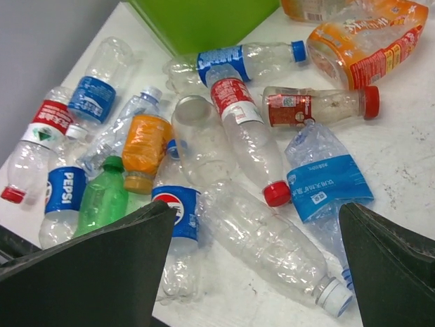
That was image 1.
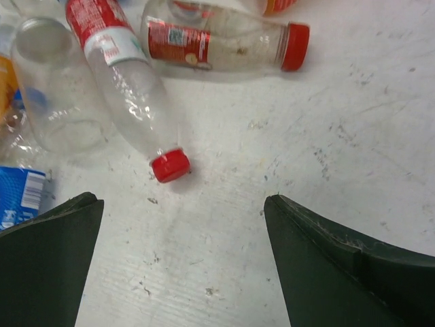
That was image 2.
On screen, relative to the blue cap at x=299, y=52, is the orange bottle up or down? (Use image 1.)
Down.

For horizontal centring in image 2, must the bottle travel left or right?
Right.

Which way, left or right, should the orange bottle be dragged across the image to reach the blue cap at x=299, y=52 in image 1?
Right.

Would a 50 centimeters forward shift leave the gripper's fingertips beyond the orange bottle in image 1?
Yes.

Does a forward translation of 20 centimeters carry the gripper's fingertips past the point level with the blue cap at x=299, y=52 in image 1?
No.

